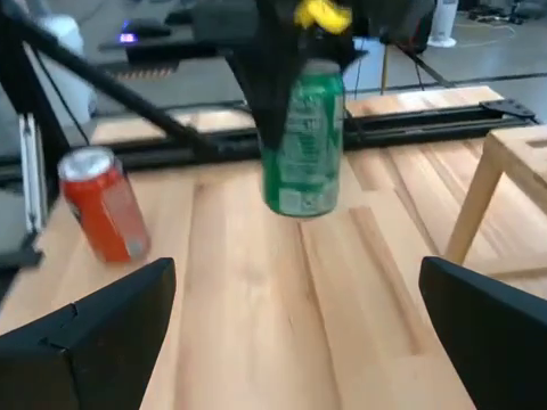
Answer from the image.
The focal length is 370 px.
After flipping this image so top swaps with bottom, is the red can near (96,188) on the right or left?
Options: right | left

left

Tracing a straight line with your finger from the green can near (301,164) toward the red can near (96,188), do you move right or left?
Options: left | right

left

